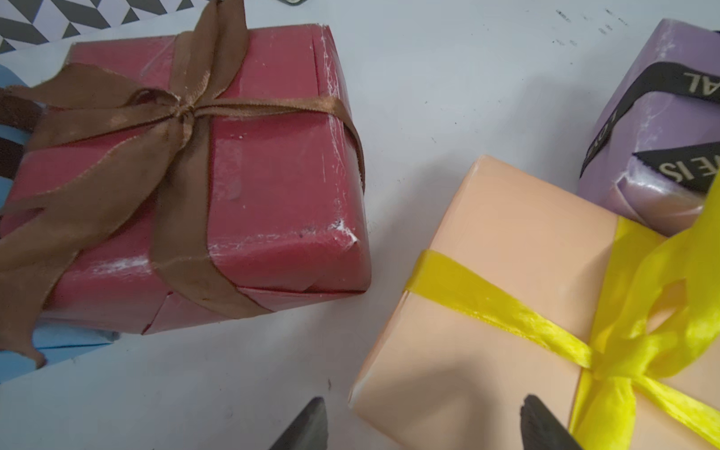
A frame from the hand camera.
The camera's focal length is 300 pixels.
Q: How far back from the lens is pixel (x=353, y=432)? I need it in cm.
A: 15.5 cm
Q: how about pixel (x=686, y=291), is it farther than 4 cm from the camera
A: yes
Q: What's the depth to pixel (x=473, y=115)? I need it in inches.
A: 9.6 in
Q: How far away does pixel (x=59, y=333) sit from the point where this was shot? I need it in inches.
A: 6.5 in
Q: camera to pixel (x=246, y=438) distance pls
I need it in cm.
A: 16.2 cm
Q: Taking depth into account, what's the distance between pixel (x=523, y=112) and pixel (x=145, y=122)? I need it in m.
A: 0.254 m
